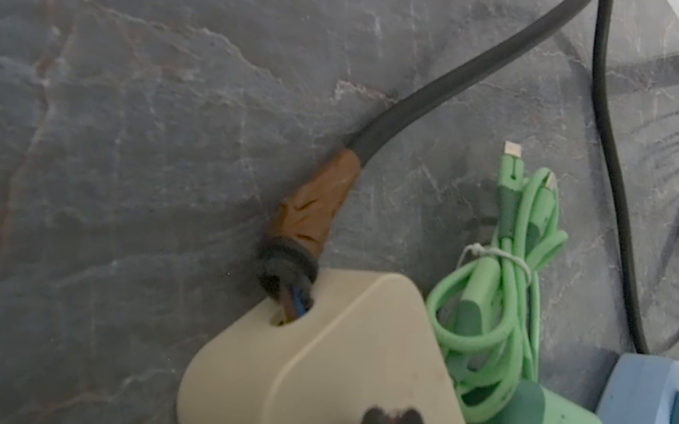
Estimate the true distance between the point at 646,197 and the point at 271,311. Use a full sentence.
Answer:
The 3D distance between the point at 646,197 and the point at 271,311 comes to 32.1 centimetres.
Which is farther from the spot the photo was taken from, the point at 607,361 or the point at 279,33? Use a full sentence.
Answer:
Looking at the point at 607,361 and the point at 279,33, the one further back is the point at 607,361.
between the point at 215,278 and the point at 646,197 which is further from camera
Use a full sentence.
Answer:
Of the point at 215,278 and the point at 646,197, the one sitting further away is the point at 646,197.
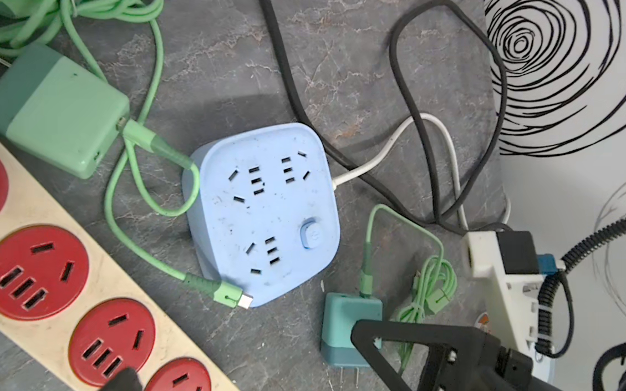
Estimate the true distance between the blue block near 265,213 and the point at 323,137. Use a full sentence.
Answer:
The 3D distance between the blue block near 265,213 and the point at 323,137 comes to 8.6 centimetres.
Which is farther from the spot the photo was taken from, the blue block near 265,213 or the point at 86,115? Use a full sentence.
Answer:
Looking at the blue block near 265,213 and the point at 86,115, the one further back is the blue block near 265,213.
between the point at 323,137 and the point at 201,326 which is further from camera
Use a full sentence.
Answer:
Of the point at 323,137 and the point at 201,326, the one sitting further away is the point at 323,137.
